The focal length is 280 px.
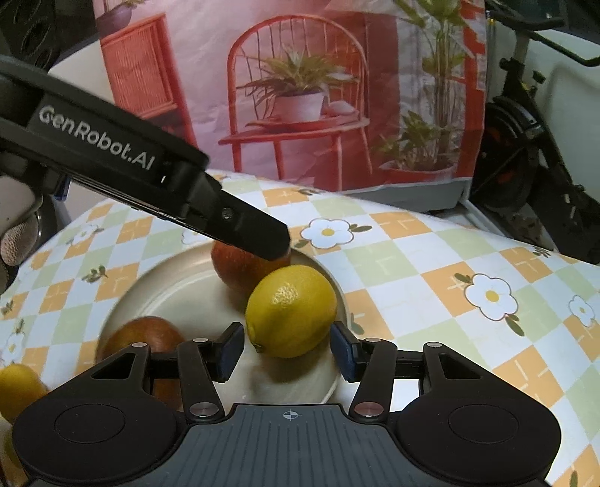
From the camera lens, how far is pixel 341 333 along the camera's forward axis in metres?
0.120

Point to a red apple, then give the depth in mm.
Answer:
(240, 269), 196 mm

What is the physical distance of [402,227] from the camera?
288 mm

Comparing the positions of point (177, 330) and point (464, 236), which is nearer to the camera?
point (177, 330)

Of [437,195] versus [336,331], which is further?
[437,195]

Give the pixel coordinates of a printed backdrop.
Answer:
(300, 93)

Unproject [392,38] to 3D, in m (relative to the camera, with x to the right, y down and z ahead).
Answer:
(0.314, -0.666, 0.588)

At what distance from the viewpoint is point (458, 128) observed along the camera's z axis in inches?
31.10

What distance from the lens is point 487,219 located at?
93.9cm

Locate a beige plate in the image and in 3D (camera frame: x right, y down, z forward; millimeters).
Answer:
(180, 296), at (-97, 31, 239)

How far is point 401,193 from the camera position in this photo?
3.161 feet

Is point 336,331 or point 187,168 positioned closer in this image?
point 187,168

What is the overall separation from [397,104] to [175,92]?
0.666 meters

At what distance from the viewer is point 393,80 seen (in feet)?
2.245

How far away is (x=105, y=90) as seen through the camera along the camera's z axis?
770mm

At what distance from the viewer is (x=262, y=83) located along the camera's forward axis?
0.657 meters

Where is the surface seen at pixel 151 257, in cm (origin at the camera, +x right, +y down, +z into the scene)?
(-15.9, -0.5, 30.2)

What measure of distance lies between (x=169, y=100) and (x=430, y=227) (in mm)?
724

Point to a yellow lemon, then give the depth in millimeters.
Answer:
(291, 310), 155 millimeters

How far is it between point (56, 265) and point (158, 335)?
337 millimetres

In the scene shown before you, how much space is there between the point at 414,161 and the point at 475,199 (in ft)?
1.392
